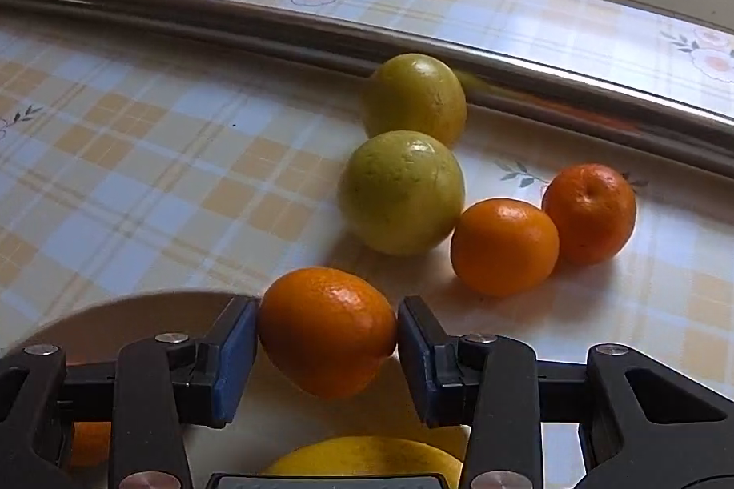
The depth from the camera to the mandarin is 12.6 cm.
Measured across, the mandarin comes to 3.1 cm.
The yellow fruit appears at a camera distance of 13.4 cm.
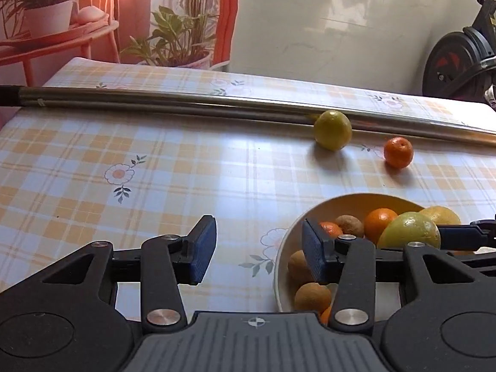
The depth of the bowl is 28.4 cm.
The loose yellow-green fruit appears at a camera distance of 36.7 cm.
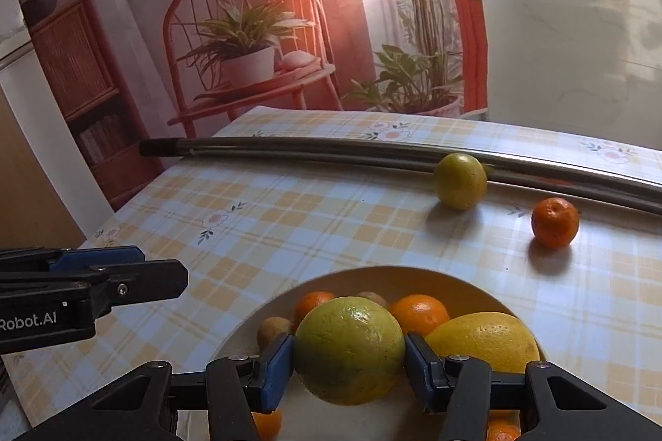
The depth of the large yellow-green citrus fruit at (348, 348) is 12.9 cm.
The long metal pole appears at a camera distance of 37.9 cm.
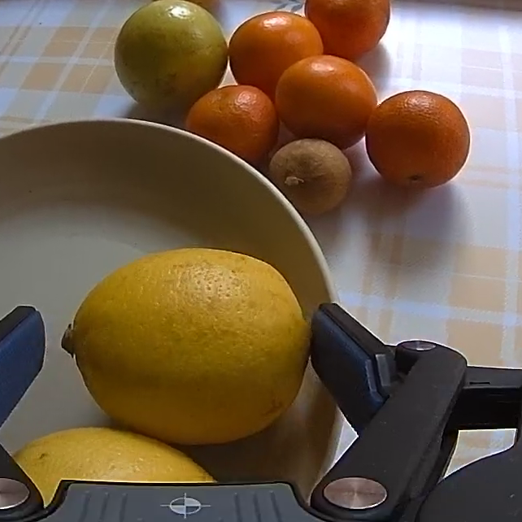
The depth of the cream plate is 23.9 cm.
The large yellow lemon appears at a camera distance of 12.4 cm.
